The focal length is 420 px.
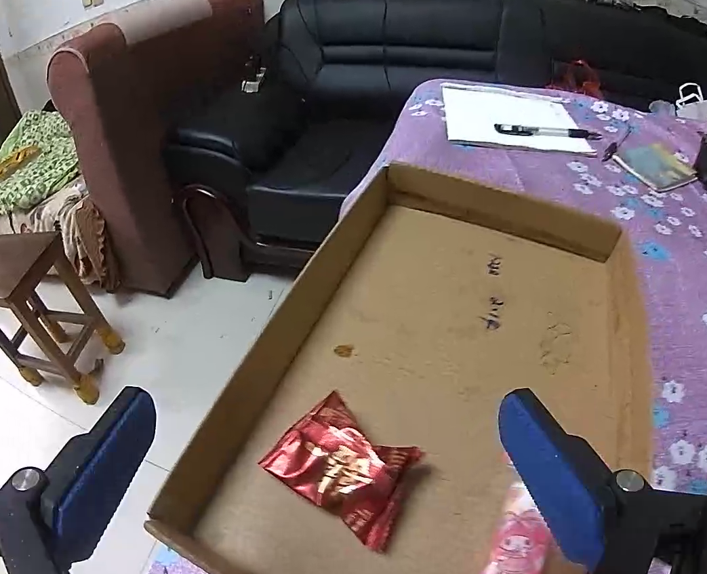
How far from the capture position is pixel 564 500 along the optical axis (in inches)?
2.83

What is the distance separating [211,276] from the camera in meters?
1.458

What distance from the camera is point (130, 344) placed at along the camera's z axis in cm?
124.8

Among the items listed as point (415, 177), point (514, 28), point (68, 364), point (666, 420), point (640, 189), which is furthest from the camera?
point (514, 28)

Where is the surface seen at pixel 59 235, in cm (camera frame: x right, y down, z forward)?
(-79.9, -13.4, 92.6)

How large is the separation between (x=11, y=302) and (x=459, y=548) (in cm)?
107.8

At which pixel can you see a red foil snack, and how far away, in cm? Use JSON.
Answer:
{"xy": [340, 468], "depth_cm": 17.0}

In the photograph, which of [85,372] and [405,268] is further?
[85,372]

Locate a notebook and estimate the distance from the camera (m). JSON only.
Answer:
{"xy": [658, 163], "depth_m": 0.404}

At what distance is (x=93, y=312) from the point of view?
1106 millimetres

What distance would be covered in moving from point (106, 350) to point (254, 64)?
1152 millimetres

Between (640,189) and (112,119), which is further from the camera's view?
(112,119)

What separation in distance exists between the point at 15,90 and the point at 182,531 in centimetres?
334.2

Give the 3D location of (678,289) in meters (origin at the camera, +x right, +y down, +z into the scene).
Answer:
(0.271, 0.005, 0.269)

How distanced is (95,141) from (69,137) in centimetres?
106.3

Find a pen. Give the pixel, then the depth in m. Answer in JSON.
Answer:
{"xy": [546, 131], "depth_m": 0.460}

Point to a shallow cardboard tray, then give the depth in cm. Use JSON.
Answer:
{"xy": [503, 202], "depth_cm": 30.5}

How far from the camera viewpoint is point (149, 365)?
3.898 feet

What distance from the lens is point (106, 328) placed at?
45.63 inches

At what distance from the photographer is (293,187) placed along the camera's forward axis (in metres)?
1.101

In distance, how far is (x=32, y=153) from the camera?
5.070 feet

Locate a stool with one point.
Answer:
(28, 303)
